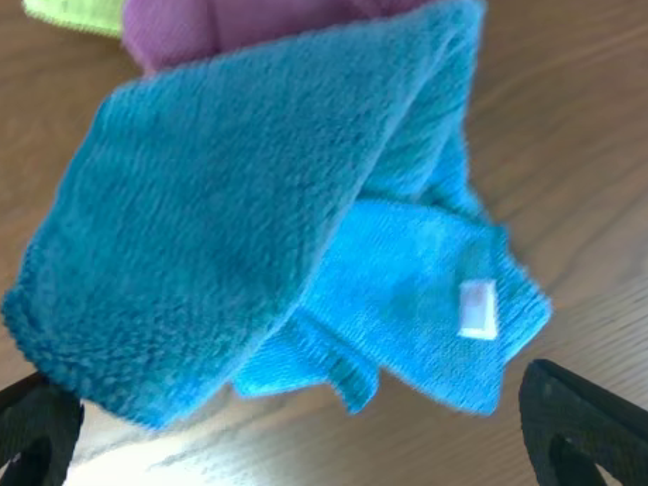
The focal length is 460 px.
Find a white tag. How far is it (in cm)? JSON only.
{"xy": [476, 289], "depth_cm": 19.5}
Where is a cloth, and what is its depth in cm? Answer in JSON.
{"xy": [199, 19], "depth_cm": 17.4}
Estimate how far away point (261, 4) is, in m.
0.17
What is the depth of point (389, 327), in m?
0.19
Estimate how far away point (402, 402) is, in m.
0.23
